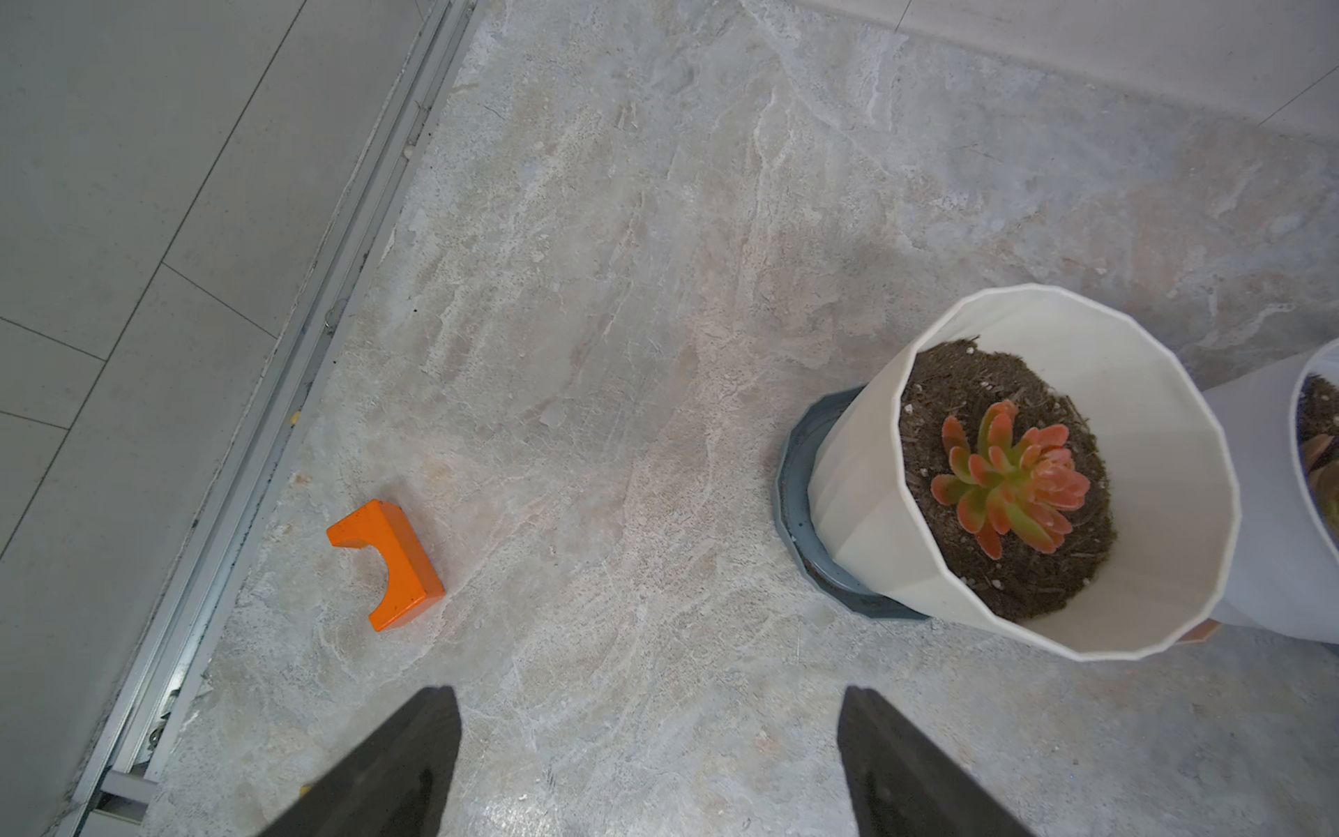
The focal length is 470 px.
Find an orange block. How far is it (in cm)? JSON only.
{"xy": [379, 527], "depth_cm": 25.4}
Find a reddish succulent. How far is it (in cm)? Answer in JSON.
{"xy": [1011, 486], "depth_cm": 20.5}
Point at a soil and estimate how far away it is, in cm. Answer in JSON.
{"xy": [1025, 585], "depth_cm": 21.2}
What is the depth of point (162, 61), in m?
0.239
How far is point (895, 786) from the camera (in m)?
0.072
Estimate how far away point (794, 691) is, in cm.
27.3
